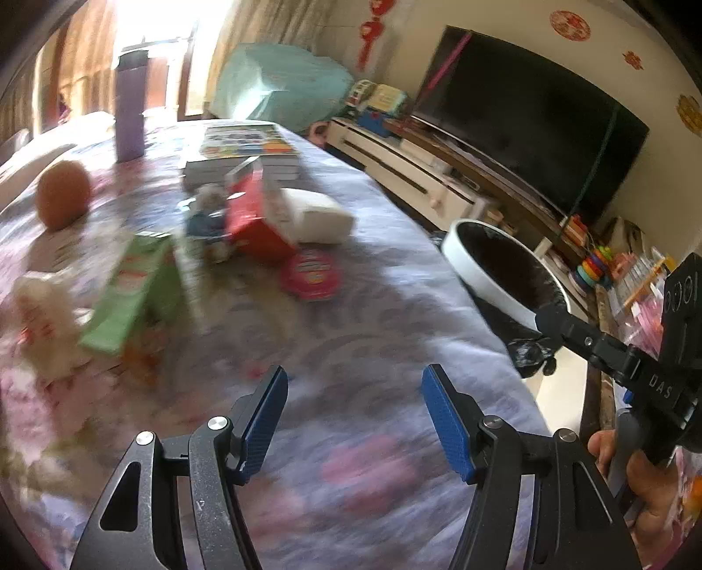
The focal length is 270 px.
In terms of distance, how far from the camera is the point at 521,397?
196 millimetres

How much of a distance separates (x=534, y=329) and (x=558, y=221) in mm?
1187

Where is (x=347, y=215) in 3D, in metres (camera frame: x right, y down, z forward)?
(-0.006, -0.072, 0.224)

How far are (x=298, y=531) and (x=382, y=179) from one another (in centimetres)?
158.3

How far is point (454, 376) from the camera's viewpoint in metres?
0.192

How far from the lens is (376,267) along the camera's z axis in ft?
0.810

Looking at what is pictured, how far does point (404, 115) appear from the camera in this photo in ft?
4.510

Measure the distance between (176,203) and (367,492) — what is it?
13.02 inches

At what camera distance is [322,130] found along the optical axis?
1.625m

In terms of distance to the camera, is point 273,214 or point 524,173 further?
point 524,173

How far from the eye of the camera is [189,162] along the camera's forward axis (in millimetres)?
259

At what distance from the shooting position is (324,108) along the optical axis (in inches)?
59.36

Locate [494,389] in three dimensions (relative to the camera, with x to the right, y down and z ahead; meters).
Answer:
(0.114, 0.073, 0.193)

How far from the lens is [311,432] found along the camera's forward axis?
144 millimetres

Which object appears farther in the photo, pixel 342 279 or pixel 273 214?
pixel 342 279

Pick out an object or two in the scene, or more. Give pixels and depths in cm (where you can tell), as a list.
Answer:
- crumpled white wad (44, 316)
- red carton (255, 224): 17.6 cm
- white tissue pack (318, 219): 21.2 cm
- green carton (132, 294): 11.4 cm
- pink round packet (312, 274): 20.2 cm
- purple bottle (130, 119)

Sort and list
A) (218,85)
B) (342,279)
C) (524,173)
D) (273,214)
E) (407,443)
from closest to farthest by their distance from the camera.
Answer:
(407,443) → (273,214) → (342,279) → (524,173) → (218,85)

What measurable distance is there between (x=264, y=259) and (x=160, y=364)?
11.2cm
